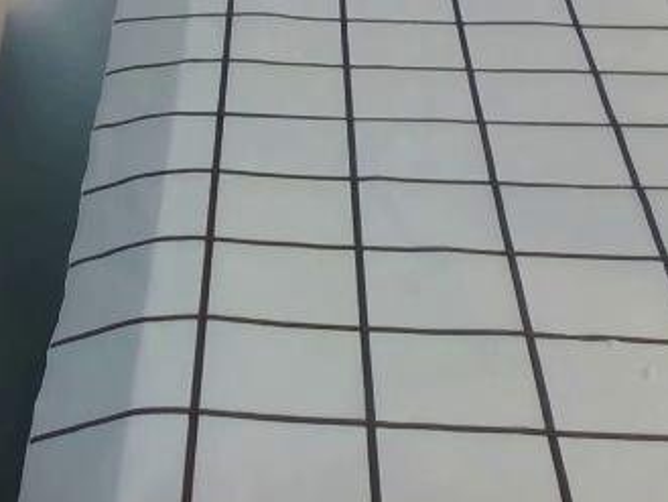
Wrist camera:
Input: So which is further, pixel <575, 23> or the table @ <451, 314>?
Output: pixel <575, 23>
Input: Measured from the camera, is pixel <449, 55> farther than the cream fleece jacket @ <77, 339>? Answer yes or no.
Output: not in the image
